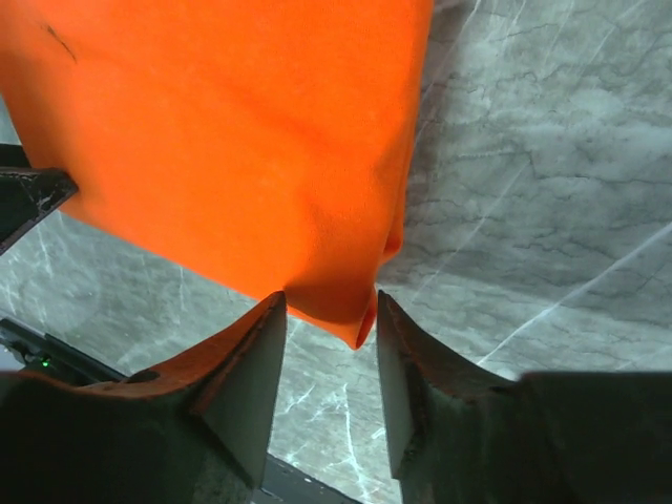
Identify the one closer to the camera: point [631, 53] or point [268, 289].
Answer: point [631, 53]
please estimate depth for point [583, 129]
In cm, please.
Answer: about 11.2 centimeters
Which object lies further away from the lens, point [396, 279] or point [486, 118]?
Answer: point [396, 279]
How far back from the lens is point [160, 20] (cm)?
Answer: about 12.8 centimeters
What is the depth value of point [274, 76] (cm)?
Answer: about 12.1 centimeters
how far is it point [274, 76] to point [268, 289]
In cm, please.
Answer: about 8.1 centimeters
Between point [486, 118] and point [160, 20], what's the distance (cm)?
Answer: about 10.5 centimeters
